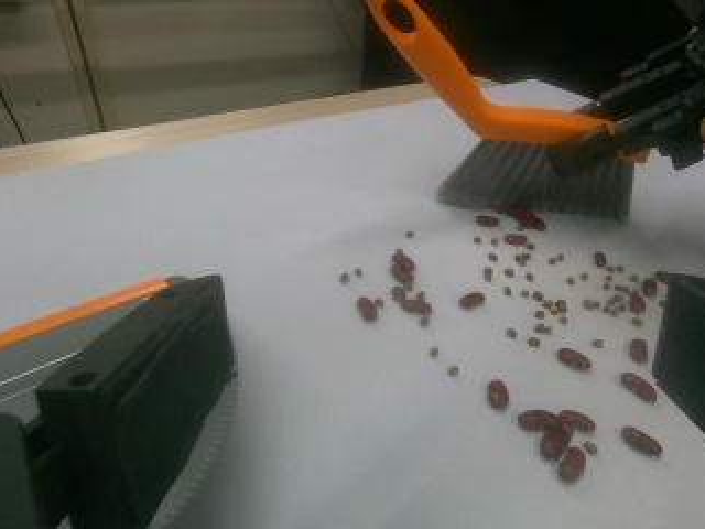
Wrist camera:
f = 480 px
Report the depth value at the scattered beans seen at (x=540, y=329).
The camera is 241 mm from the scattered beans seen at (x=540, y=329).
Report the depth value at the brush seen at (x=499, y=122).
The camera is 291 mm from the brush seen at (x=499, y=122).
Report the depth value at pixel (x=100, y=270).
The camera is 267 mm from pixel (x=100, y=270).
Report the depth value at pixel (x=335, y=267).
The camera is 279 mm from pixel (x=335, y=267).
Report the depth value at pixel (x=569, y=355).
The camera is 224 mm from pixel (x=569, y=355).
